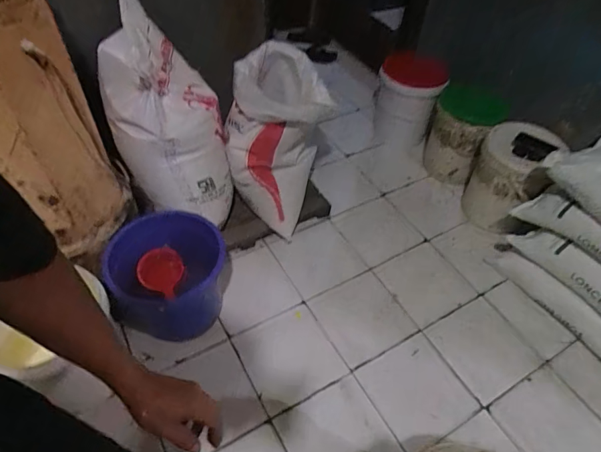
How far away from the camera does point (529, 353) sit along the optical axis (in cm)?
140.5

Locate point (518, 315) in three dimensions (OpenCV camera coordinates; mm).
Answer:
(768, 316, 1489)

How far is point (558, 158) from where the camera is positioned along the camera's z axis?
1259 millimetres

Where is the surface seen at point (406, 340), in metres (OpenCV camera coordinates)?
(0.366, 0.394, 1.463)

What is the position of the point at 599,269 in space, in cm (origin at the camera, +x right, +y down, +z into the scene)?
(90.3, 13.0, 127.4)

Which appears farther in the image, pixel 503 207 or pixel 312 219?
pixel 312 219

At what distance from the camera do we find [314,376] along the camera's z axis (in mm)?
1462

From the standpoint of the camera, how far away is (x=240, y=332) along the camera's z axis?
1.526 m

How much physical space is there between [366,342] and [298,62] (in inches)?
39.13

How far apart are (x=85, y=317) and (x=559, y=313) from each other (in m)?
1.510

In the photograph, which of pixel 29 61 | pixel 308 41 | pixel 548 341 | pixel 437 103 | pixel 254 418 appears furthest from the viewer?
pixel 308 41

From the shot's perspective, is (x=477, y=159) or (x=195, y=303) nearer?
(x=195, y=303)

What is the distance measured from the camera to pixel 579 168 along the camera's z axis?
1208mm

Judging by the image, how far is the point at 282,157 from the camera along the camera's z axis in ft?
4.825

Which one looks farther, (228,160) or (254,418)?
(228,160)

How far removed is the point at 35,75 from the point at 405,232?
4.333 feet

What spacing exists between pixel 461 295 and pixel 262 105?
3.191 feet

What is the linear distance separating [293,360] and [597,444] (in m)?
0.945

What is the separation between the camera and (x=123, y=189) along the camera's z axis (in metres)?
1.381

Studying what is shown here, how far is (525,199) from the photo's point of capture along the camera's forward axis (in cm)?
149.3

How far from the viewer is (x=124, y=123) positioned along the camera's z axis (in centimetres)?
126.5

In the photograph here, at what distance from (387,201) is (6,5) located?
1.435m

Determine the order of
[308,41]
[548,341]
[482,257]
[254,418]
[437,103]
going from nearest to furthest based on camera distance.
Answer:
[254,418]
[548,341]
[482,257]
[437,103]
[308,41]
